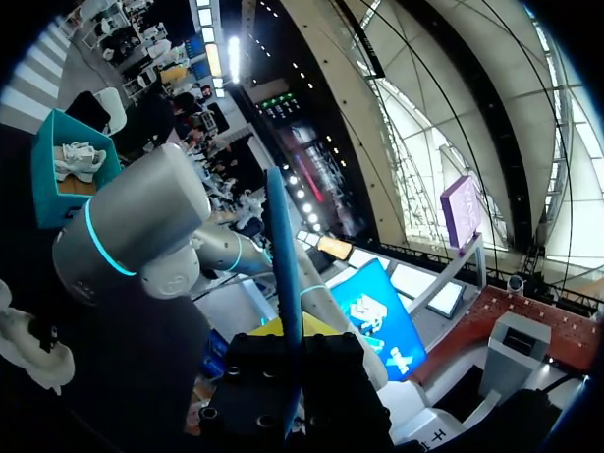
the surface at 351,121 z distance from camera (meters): 5.14
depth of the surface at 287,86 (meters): 5.62
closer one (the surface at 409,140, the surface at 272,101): surface at 409,140
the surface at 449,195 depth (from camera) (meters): 1.62
